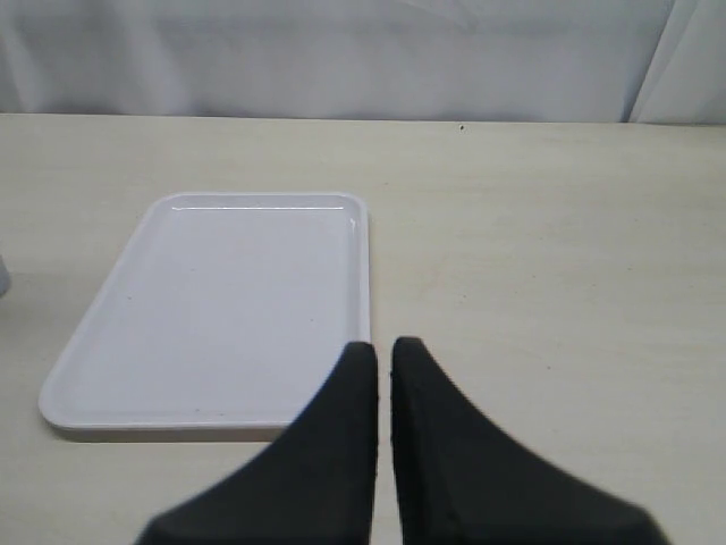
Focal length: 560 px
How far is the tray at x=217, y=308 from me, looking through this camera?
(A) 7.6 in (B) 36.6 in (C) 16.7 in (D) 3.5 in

(C)

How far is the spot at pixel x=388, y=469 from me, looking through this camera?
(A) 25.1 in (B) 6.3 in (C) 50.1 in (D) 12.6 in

(D)

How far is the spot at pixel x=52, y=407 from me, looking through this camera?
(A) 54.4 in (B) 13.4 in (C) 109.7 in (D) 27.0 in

(B)

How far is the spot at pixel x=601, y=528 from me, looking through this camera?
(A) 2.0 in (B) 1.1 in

(A)

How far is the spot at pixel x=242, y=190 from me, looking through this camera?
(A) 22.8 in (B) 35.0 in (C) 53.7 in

(A)

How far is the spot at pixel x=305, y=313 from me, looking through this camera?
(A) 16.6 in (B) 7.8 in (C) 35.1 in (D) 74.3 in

(A)

